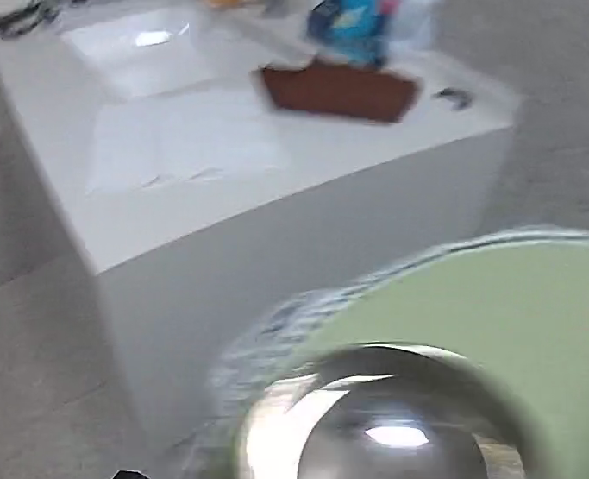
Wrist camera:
Depth of the spot at (x=163, y=351) from the viewer? (in inches) Digits only. 24.6
What's the distance between the spot at (x=164, y=217) and the spot at (x=330, y=163)? (in inches) Digits only. 8.2
For this image, determine the depth of the spot at (x=330, y=163). (in inches) Digits only. 25.4
Where along the depth axis is the spot at (x=3, y=389), counting from the camera? (in inches) Digits only. 47.2
Can you see whether the spot at (x=164, y=217) or the spot at (x=391, y=145) is farther from the camera? spot at (x=391, y=145)
